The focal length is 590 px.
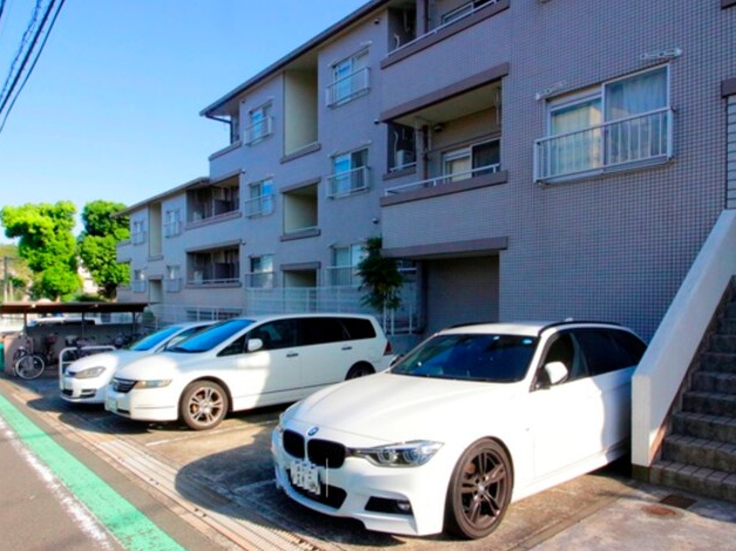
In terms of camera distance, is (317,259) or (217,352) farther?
(317,259)

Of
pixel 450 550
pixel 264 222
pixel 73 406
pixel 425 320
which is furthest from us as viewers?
pixel 264 222

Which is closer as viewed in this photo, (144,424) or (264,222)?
(144,424)

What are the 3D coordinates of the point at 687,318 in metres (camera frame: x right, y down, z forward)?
(3.23, 0.44, 6.10)

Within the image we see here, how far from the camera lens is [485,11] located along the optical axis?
10648 millimetres

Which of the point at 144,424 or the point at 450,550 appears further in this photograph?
the point at 144,424

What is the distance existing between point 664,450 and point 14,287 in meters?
75.0

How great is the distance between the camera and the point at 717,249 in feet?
22.5

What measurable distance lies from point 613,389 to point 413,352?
192 centimetres

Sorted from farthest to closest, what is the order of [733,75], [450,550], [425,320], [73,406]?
[425,320], [73,406], [733,75], [450,550]

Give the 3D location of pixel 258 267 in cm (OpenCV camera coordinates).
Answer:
(-407, -27, 2166)

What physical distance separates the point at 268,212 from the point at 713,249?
632 inches

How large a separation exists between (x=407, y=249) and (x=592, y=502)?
24.4ft

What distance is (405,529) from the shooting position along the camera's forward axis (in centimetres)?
383

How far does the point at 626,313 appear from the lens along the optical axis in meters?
8.42

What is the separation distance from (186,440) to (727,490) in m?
5.73

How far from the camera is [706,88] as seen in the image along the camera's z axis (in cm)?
782

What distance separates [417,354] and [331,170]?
41.4ft

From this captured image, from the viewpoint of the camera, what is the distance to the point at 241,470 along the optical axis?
580cm

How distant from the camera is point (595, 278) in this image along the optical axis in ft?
28.9

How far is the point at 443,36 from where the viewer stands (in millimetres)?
11305

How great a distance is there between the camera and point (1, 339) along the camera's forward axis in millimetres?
17873

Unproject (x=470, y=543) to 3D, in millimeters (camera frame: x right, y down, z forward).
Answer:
(713, 1879, 4055)
